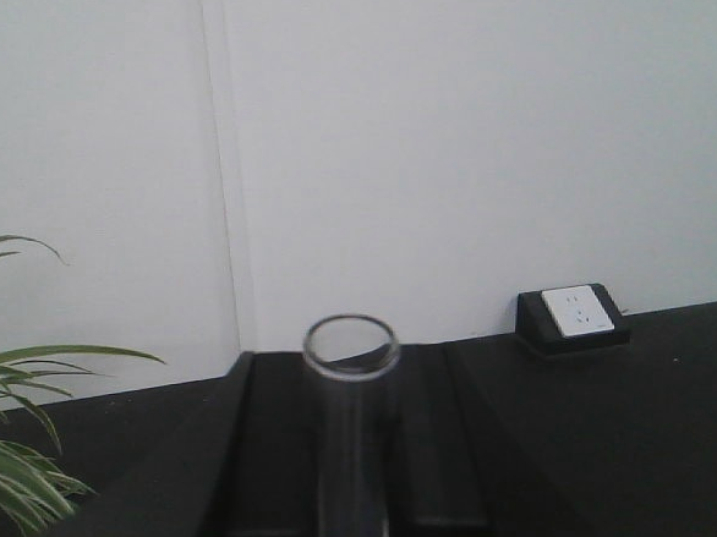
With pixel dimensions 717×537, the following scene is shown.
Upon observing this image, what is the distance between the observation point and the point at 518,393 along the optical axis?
83.3 centimetres

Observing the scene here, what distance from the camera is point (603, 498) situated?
644 millimetres

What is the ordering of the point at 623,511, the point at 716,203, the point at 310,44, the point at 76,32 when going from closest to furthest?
1. the point at 623,511
2. the point at 76,32
3. the point at 310,44
4. the point at 716,203

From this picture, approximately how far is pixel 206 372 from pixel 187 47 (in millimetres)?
454

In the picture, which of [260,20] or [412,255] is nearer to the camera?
[260,20]

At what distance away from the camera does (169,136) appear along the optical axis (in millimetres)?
769

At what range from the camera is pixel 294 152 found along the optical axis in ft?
2.684

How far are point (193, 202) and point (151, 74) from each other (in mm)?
170

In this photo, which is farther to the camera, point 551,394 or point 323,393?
point 551,394

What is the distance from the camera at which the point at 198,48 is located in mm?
743

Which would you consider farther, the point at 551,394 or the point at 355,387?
the point at 551,394

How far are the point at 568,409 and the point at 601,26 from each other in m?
0.540

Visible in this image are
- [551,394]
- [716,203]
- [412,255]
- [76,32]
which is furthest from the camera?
[716,203]

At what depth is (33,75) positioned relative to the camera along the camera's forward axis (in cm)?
70.7

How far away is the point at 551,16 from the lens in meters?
0.847

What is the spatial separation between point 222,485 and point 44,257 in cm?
80.3

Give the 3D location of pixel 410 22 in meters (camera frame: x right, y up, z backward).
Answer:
(0.070, 0.330, -0.801)

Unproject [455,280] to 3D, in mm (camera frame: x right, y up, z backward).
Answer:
(151, -19, -949)

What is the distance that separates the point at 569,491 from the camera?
26.02 inches

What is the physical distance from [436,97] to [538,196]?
23.1 cm

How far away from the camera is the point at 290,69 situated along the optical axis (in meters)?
0.781

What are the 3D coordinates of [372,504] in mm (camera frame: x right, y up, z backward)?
(2, -37, -98)

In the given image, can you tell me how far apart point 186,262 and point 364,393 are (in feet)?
2.539
